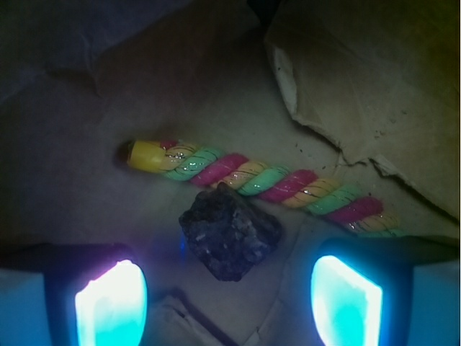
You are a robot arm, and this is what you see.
**Question:** gripper aperture needed for the rock? Give it in metres. Just the number.
**Answer:** 0.037

